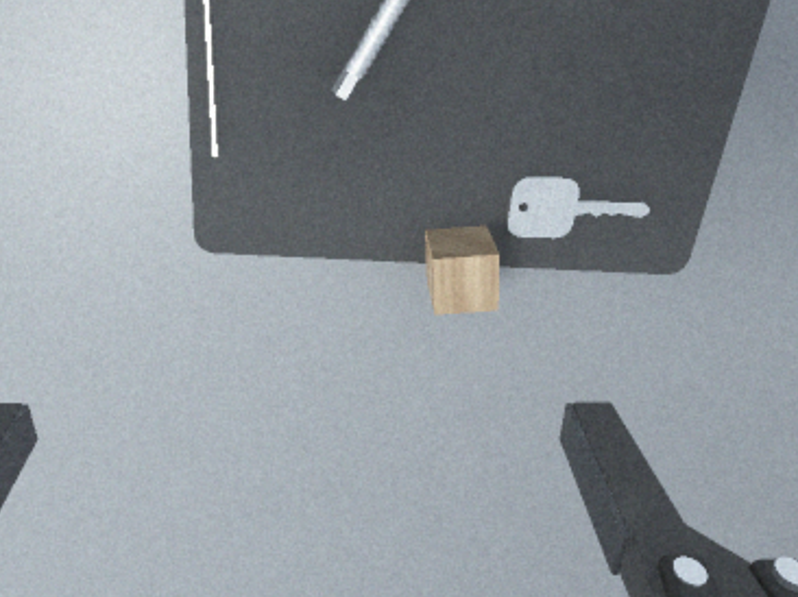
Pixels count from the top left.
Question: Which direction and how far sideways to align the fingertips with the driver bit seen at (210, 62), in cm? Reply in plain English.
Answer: Taken left-right from the claw, the driver bit seen at (210, 62) is located 3.9 centimeters left.

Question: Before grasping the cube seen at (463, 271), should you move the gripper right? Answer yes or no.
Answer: Yes

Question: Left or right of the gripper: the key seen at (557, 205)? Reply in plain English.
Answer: The lateral correction needed for the key seen at (557, 205) is to the right.

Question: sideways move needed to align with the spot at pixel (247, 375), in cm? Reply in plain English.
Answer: The side offset from the fingertips to the spot at pixel (247, 375) works out to 3.4 centimeters left.

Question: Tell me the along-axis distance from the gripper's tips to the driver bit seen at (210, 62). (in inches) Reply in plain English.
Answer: Ignoring sideways offset, the driver bit seen at (210, 62) is ahead of the fingertips along the tool axis by 5.6 inches.

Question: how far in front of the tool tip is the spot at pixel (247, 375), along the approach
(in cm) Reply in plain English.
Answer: Looking down the gripper's axis, the fingertips are behind the spot at pixel (247, 375) by 14.3 centimeters.

